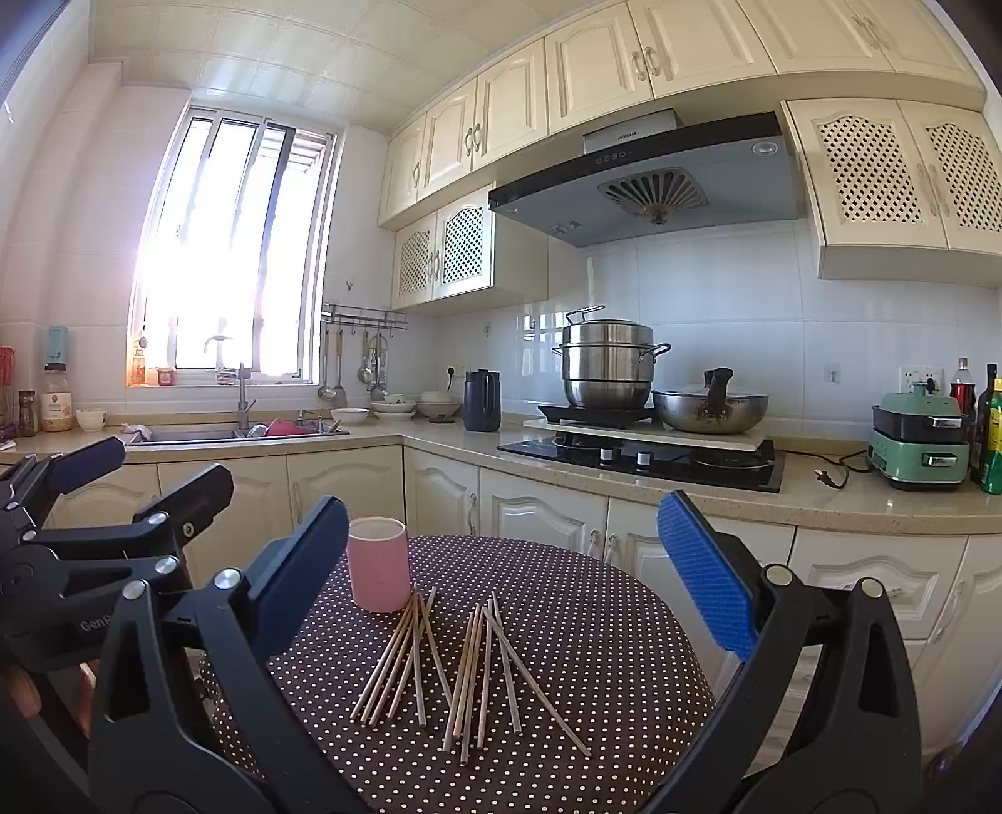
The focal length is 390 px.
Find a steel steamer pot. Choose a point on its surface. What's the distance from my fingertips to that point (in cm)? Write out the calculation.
Where the fingertips would meet: pixel (505, 494), depth: about 12.9 cm
Steel steamer pot: pixel (610, 357), depth: about 100.1 cm
Forward = object depth - fingertip depth = 100.1 - 12.9 = 87.2 cm
Right of the fingertips: about 28.8 cm
Down from the fingertips: about -11.5 cm
Straight-line distance = sqrt(forward^2 + right^2 + down^2) = sqrt(87.2^2 + 28.8^2 + (-11.5)^2) = 92.6 cm
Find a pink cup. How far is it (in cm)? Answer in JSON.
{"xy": [377, 541], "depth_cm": 41.2}
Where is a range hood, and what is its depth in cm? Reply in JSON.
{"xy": [728, 171], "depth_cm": 73.7}
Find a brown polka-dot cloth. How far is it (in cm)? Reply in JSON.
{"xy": [600, 642], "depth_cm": 36.2}
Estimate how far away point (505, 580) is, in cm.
52.0
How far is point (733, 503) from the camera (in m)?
0.57
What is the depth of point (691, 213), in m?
1.03
